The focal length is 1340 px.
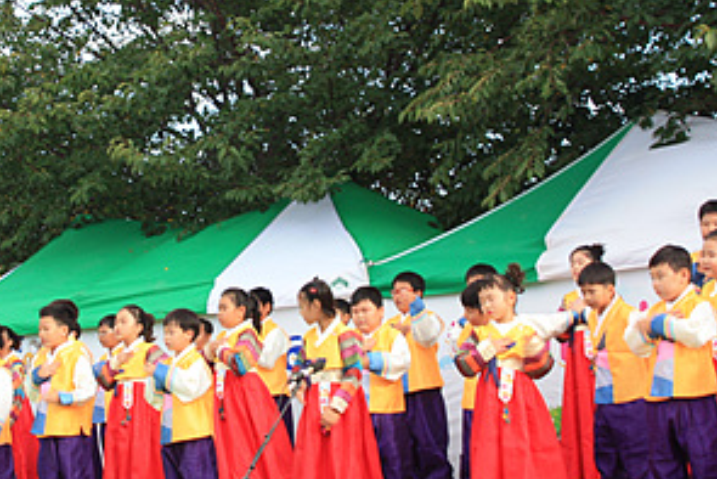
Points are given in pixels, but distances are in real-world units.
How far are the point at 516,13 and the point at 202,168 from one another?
3.32 m

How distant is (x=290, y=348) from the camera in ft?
26.1

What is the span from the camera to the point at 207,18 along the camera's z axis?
526 inches

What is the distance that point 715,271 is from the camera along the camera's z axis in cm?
641

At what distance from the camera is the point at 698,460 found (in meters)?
6.30

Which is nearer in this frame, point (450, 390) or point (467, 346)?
point (467, 346)

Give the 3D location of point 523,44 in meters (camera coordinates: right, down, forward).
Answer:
(1.31, -1.55, 10.78)

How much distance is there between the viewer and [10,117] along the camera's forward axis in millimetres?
13140

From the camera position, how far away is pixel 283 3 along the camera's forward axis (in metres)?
12.6

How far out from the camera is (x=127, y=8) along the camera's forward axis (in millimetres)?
13900

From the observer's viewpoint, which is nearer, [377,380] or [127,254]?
[377,380]

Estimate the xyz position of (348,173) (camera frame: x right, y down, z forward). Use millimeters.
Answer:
(-94, -618, 12654)

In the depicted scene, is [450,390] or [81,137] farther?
[81,137]

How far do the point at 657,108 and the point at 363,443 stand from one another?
5.19 meters

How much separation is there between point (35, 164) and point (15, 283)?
136 centimetres

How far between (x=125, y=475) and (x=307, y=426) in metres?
2.01

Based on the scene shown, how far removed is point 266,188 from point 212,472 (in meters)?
5.09

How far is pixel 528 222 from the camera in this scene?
1082 centimetres

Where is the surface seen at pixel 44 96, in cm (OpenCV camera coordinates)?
(-314, -143, 1319)

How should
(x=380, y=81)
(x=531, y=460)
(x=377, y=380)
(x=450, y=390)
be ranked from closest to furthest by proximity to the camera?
(x=531, y=460)
(x=377, y=380)
(x=450, y=390)
(x=380, y=81)

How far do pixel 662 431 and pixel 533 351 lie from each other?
683 mm

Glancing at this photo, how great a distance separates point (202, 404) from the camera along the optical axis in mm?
8012

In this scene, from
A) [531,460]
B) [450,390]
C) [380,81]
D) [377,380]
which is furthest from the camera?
[380,81]
